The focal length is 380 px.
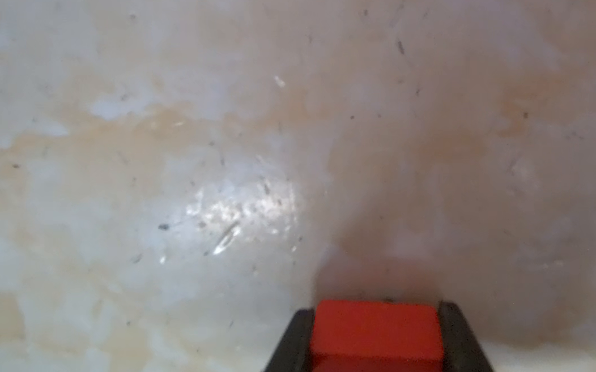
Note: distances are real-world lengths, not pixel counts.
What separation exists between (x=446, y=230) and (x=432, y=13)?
0.049 metres

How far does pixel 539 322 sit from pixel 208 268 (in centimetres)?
8.8

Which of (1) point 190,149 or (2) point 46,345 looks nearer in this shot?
(1) point 190,149

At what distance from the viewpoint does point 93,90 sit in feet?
0.322

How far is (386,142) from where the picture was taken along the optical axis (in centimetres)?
8.7

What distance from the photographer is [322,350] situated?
87 millimetres

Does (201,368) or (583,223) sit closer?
(583,223)

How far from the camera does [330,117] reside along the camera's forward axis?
8.8 cm

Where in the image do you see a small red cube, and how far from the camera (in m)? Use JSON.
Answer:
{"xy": [377, 355], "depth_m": 0.085}

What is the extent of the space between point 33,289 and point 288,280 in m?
0.072

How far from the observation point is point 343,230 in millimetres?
98

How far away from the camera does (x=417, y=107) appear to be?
8.2 centimetres

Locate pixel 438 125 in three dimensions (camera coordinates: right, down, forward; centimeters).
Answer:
(3.2, -1.3, 8.2)

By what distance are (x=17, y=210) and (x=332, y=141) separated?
86 millimetres

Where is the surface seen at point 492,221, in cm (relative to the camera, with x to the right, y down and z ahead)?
(4.8, 0.8, 8.8)

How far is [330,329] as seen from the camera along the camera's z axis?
9.2 cm

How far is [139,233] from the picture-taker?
0.112m
